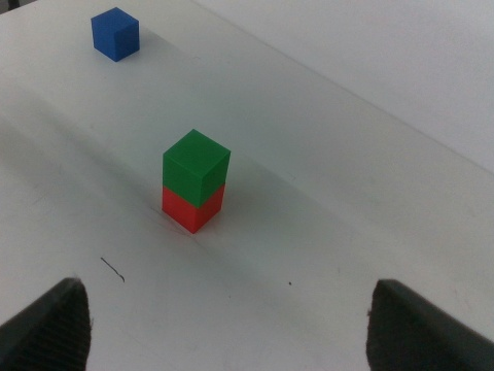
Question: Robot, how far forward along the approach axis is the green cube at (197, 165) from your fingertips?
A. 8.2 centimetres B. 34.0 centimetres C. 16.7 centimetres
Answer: B.

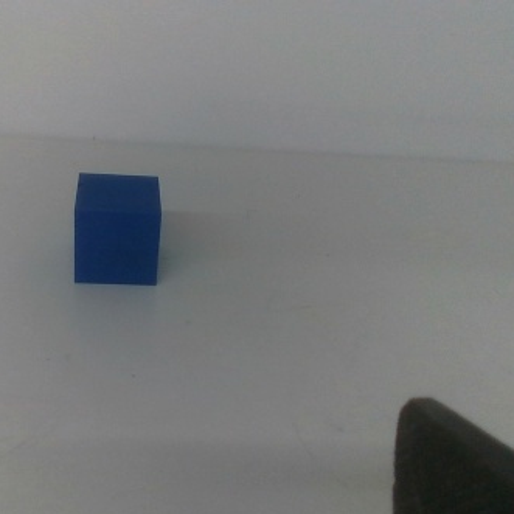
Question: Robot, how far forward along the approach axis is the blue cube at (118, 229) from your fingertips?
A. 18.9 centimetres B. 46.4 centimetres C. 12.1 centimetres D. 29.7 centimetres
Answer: D.

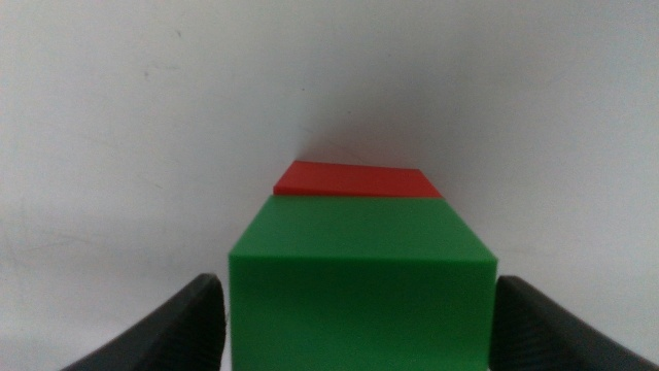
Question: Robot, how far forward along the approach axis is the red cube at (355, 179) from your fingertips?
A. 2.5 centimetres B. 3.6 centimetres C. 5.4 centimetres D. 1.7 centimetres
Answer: C.

